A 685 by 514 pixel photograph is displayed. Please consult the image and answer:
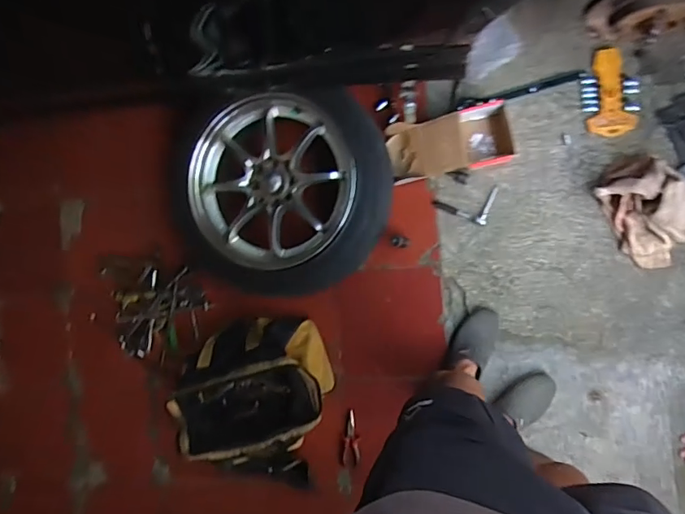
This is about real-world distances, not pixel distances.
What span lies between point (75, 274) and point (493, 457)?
167.1 centimetres

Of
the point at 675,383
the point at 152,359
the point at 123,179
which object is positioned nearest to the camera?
the point at 675,383

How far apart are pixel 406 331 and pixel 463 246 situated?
28.7cm

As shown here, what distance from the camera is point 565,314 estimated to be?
1.30 meters

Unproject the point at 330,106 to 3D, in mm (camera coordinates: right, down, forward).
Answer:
(-31, -380, 1243)

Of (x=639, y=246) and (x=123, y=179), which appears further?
(x=123, y=179)

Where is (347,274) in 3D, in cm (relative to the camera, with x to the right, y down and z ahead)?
(1.4, 4.9, 138.4)

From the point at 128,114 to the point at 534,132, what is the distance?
4.518 feet

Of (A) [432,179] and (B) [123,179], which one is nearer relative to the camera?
(A) [432,179]

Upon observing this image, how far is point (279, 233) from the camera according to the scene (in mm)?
1290

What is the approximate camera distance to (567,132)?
4.306ft

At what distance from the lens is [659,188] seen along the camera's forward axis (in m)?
1.17

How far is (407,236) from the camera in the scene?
4.450 ft

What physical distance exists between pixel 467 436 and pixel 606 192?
89.1cm

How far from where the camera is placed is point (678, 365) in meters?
1.23

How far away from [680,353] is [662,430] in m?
0.20

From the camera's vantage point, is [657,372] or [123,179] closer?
[657,372]

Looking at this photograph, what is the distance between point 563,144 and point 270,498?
4.363ft

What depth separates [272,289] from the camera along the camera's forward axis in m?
1.48

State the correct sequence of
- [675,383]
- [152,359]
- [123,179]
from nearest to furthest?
[675,383] < [152,359] < [123,179]

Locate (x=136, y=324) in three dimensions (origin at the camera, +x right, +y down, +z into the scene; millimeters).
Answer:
(-674, 222, 1603)

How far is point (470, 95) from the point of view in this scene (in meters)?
1.34

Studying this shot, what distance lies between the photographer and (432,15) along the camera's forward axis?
1349 millimetres
